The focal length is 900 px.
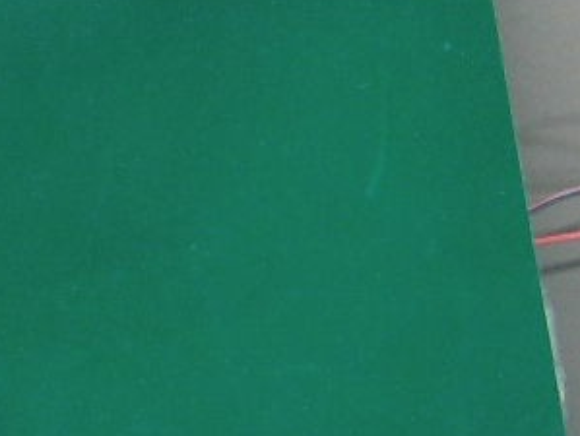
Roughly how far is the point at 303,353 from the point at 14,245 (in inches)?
2.60

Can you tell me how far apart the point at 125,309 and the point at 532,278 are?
0.088 m

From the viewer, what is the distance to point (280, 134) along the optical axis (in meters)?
0.191

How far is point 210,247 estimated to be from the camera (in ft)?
0.628

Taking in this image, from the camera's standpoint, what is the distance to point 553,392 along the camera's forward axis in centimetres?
20.0

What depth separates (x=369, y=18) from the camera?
0.191 m

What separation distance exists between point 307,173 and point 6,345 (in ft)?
0.243

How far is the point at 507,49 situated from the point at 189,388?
14.2cm

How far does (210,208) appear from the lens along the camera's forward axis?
0.626ft

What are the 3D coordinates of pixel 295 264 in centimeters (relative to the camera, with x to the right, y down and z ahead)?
(0.1, 1.0, 19.4)

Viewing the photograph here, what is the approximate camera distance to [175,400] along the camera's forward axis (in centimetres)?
19.3

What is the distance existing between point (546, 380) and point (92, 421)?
0.099 m

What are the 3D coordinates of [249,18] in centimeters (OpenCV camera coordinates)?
(-0.9, -4.1, 18.9)

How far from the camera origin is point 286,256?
19.3 centimetres

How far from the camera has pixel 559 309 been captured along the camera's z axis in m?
0.276

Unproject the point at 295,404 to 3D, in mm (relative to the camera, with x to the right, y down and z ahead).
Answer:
(1, 41, 196)

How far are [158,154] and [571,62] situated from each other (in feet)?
0.460

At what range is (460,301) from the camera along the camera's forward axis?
19.7 centimetres
